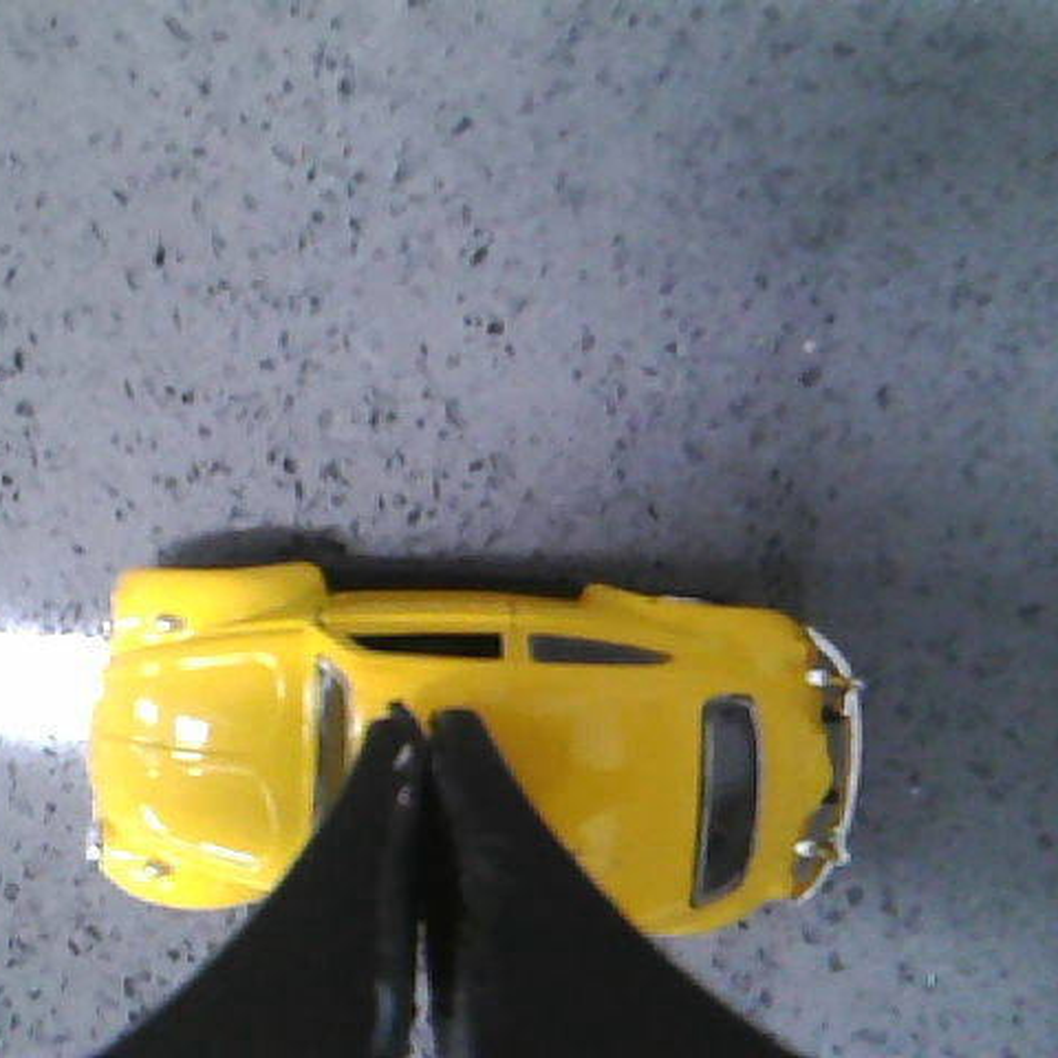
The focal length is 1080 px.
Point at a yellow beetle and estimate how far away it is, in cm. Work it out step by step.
Location: (679, 732)
Edge pixels: (92, 727), (858, 768)
Apparent span = sqrt((858 - 92)^2 + (768 - 727)^2) = 767 px
Physical span: about 10.4 cm
Distance = focal length * physical span / apparent span = 1080 * 10.4 / 767 = 14.6 cm
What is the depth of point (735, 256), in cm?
16.4
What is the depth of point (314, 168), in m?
0.163
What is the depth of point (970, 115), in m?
0.163
